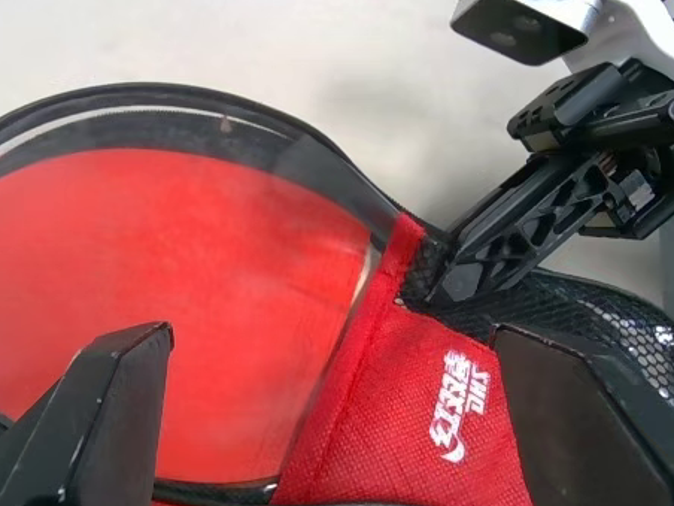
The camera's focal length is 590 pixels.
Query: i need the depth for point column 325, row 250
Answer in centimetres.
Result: 21.8
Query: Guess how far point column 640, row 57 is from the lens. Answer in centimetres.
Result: 19.6
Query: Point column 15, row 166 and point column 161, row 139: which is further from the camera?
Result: point column 161, row 139
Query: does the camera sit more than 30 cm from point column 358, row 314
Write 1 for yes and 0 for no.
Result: 0
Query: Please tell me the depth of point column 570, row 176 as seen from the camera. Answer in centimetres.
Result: 20.2
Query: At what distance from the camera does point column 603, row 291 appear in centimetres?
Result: 22.2
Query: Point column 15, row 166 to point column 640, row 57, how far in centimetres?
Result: 20.9
